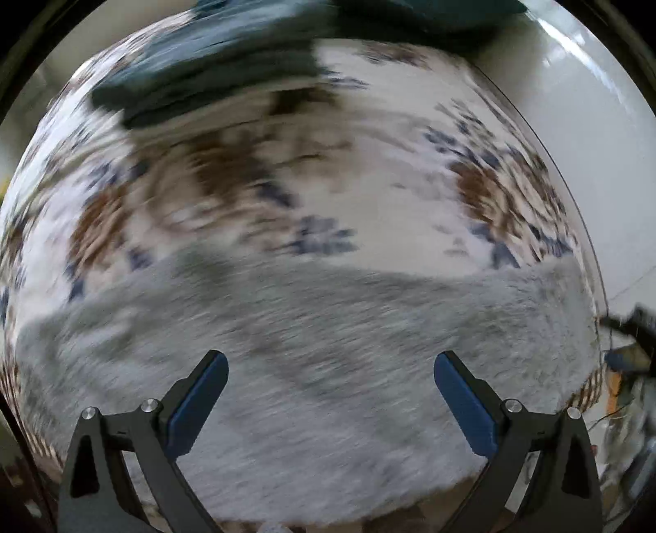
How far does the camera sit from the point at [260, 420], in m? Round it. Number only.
0.20
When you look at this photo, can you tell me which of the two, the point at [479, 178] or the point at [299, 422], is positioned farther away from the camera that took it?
point at [479, 178]
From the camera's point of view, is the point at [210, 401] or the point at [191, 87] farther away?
point at [191, 87]
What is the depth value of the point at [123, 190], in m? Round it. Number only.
0.26
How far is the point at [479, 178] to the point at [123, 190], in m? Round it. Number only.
0.57
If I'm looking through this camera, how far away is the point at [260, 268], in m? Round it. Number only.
0.26
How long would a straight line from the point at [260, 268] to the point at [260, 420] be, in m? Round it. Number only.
0.16
